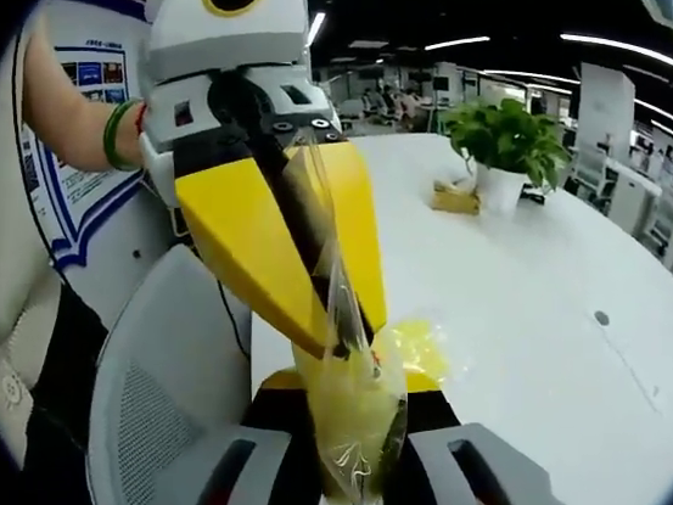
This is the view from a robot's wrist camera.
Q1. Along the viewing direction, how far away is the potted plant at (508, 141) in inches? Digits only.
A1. 17.7

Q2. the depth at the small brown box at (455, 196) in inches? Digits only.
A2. 23.9

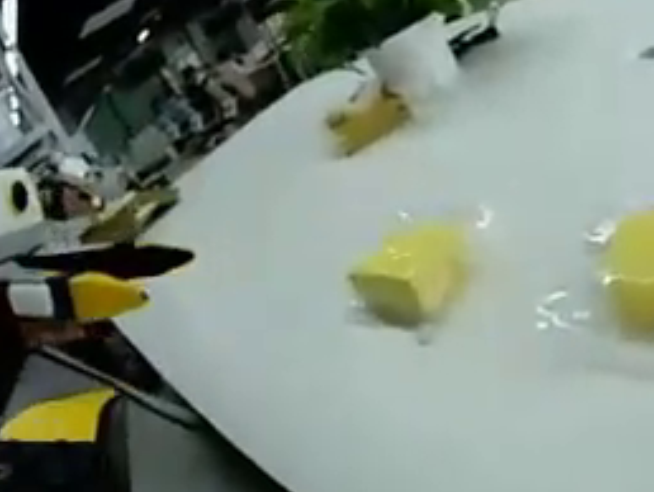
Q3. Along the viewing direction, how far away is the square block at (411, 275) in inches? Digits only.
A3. 15.5

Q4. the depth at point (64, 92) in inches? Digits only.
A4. 204.8

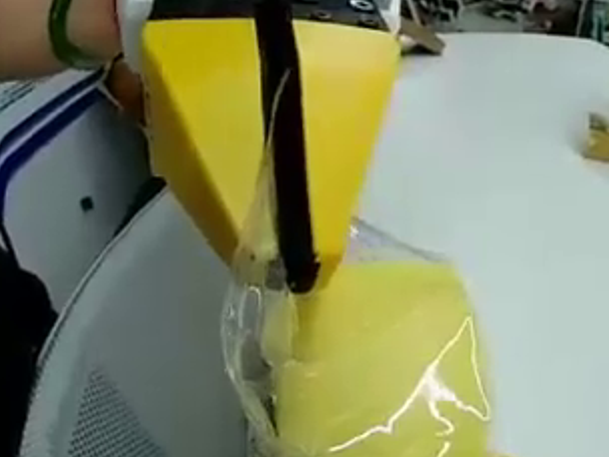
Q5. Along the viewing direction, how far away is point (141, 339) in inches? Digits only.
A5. 11.4

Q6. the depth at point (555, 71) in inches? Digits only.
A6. 39.5

